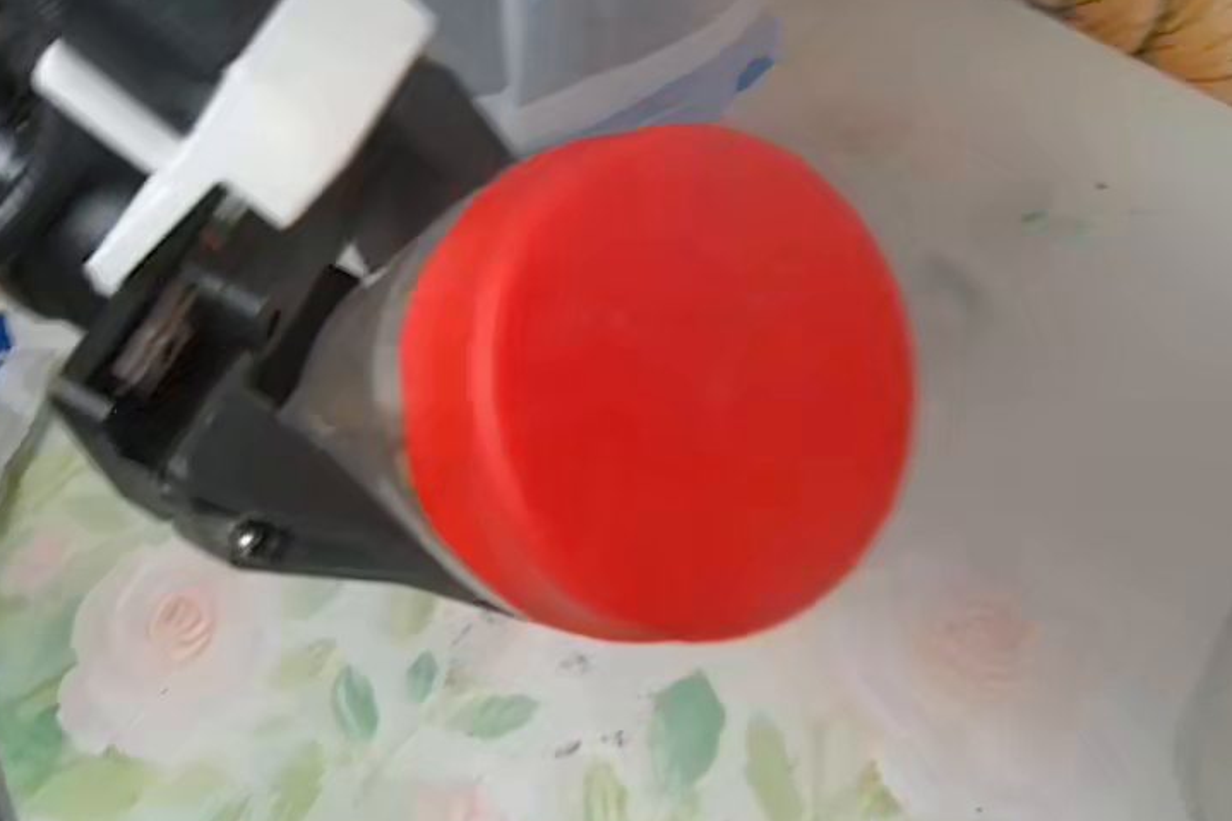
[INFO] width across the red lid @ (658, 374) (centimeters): 6.7
